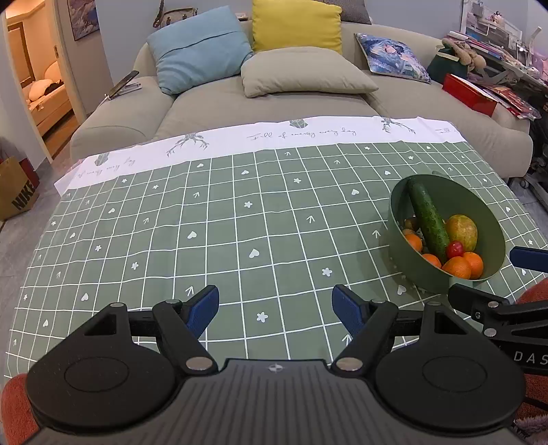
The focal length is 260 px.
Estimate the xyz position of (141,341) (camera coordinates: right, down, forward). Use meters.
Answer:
(-0.165, 0.139, 0.262)

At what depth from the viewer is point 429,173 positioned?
1.569 feet

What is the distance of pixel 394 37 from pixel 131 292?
5.366ft

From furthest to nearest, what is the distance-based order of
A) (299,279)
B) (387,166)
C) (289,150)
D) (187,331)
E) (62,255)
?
(289,150), (387,166), (62,255), (299,279), (187,331)

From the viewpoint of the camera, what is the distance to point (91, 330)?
2.64 inches

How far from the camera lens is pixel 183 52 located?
2.837ft

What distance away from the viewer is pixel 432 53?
103.8 centimetres

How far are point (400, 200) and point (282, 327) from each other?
9.87 inches

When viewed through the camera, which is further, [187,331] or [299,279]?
[299,279]

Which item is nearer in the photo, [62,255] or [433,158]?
[62,255]

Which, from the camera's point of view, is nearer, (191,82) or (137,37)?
(191,82)

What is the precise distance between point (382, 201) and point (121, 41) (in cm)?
160.5

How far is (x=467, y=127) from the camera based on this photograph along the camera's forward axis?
72.3 cm

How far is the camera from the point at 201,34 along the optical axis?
865 mm

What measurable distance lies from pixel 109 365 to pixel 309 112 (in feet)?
2.464

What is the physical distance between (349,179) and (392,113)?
45.5 cm

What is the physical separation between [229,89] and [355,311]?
36.96 inches

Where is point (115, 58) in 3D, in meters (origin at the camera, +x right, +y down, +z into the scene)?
(-0.964, -1.025, 1.051)

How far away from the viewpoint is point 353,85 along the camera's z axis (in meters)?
0.732

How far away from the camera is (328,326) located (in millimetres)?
290

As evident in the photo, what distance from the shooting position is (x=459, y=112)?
2.457ft

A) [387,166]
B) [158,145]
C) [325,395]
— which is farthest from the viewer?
[158,145]

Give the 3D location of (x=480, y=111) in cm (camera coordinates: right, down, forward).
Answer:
(94.8, -54.5, 80.1)
